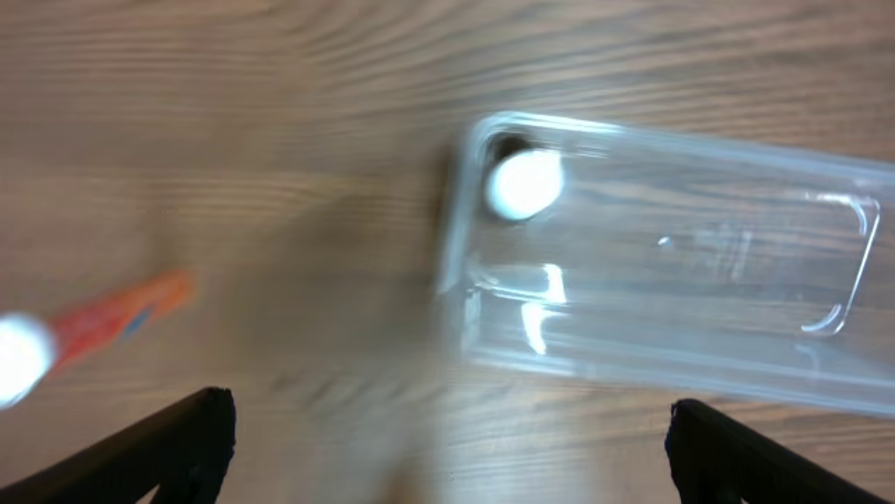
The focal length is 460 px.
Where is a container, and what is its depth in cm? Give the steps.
Location: (666, 259)
Edges: (660, 384), (691, 137)
Size in the image = sqrt((691 - 660)^2 + (384 - 137)^2) = 249 px
True size: about 18.7 cm
Depth = focal length * true size / size in the image = 460 * 18.7 / 249 = 34.5 cm
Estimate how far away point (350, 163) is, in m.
0.322
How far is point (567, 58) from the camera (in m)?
0.306
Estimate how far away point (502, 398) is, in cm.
35.6
